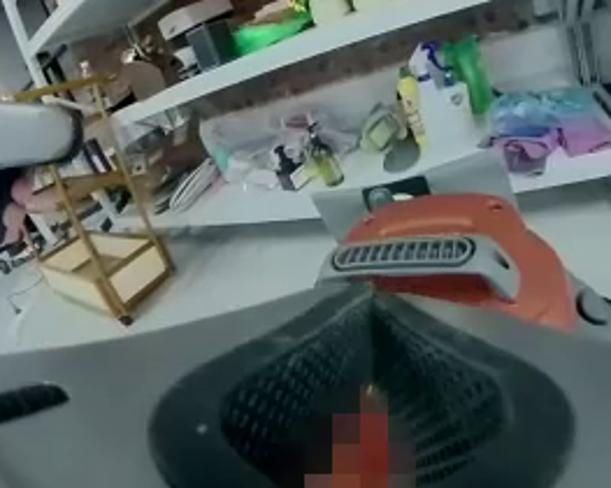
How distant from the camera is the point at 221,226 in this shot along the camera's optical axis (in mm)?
1544

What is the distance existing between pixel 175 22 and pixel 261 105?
22.94 inches

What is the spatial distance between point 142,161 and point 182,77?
603 mm

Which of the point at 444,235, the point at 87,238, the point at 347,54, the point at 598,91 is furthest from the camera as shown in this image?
the point at 347,54

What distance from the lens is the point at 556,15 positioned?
2.643ft

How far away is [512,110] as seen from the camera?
68.0cm

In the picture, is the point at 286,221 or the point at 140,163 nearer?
the point at 286,221

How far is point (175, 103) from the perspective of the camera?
3.141 feet

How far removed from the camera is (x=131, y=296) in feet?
4.347

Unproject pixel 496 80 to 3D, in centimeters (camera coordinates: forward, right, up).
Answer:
(103.9, 68.0, 55.8)

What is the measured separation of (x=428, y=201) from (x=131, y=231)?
1.594 metres

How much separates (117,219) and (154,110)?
0.820m

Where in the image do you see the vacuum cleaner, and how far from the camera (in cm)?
(444, 238), 23.0 cm

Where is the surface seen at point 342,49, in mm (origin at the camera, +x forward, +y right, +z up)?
(1265, 130, 770)

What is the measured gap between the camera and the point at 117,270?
1213 mm

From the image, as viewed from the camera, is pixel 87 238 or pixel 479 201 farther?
pixel 87 238

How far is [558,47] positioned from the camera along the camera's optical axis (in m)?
0.857

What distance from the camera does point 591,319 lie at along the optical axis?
0.756 ft
